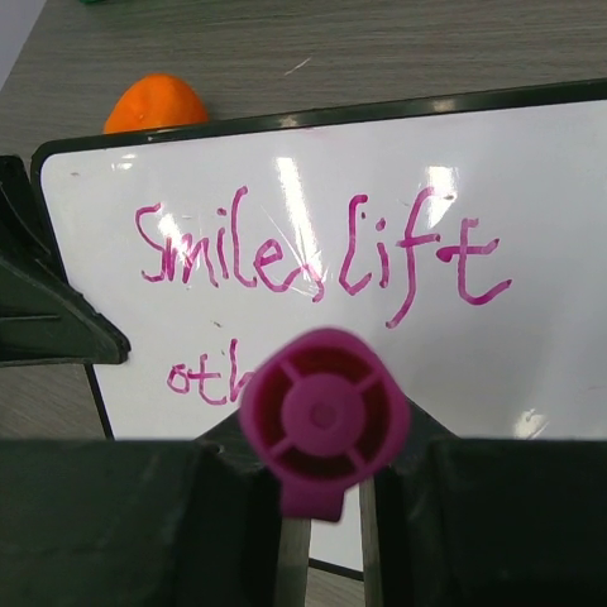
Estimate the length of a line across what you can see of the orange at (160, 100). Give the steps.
Actual size ≈ 6.7 cm
Edges: (115, 105), (198, 96)
Apparent size = √((198 − 115)² + (105 − 96)²) = 83 px
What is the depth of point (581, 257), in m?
0.150
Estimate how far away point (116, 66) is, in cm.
49.6
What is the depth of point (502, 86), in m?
0.314
